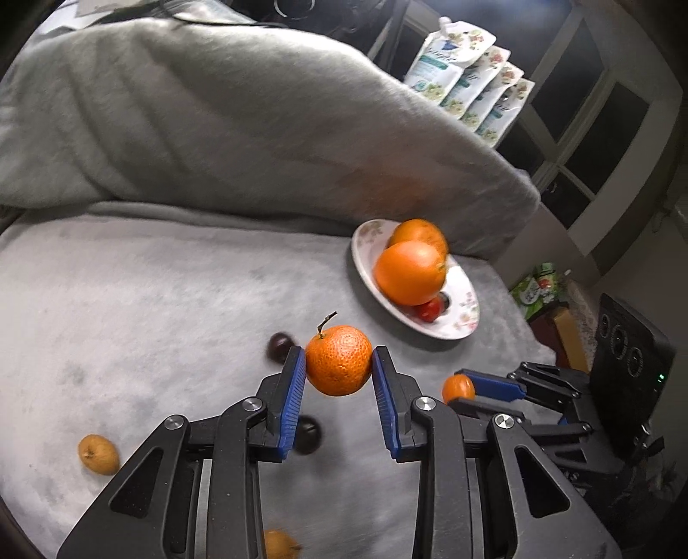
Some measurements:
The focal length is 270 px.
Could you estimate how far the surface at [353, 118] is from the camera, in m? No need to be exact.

It's about 0.20 m away.

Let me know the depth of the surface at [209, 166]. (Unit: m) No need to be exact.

It's roughly 0.19 m from the lens.

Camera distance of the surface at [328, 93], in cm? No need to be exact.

Depth: 17 cm.

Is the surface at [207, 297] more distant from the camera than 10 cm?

yes

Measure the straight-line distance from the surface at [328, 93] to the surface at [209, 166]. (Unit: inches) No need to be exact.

My estimate is 5 in.

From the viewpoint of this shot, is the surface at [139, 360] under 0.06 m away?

no

